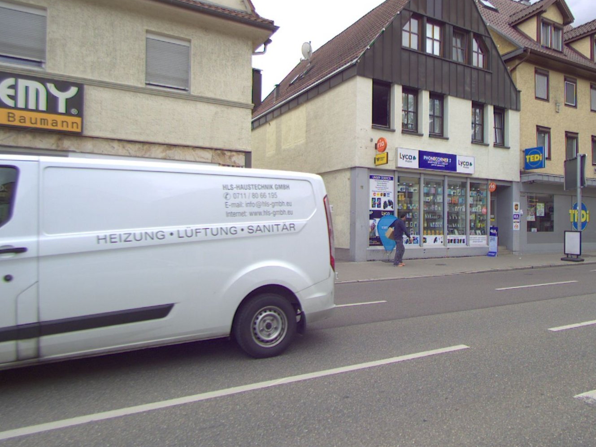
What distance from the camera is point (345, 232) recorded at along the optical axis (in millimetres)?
5162

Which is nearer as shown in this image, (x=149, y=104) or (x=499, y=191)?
(x=149, y=104)

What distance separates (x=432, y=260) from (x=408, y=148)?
13.6ft

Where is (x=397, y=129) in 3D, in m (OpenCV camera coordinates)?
(3.70, -3.35, 16.01)

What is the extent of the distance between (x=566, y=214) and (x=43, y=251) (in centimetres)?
2284

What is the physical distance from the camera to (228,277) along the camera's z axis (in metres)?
4.46

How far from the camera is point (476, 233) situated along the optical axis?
18.1 m

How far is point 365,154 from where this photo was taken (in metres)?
15.4

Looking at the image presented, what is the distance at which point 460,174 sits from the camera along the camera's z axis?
697 inches

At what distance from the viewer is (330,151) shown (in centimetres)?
1666

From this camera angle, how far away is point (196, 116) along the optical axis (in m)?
12.9

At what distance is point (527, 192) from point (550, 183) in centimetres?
122

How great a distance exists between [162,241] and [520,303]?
19.3 ft

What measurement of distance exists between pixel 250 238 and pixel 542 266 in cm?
1277

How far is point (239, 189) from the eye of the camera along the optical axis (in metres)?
4.62

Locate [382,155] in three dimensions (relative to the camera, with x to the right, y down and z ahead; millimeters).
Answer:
(2926, -2247, 14918)

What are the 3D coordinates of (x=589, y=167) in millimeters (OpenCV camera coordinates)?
(15077, -2775, 21500)

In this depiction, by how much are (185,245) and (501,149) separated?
17679 millimetres

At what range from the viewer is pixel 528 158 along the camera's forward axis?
18.8m

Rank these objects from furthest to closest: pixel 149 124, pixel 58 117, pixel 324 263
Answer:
pixel 149 124 > pixel 58 117 > pixel 324 263

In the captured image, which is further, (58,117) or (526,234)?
(526,234)

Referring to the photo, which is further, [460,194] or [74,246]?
[460,194]

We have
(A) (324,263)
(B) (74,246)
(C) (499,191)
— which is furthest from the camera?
(C) (499,191)
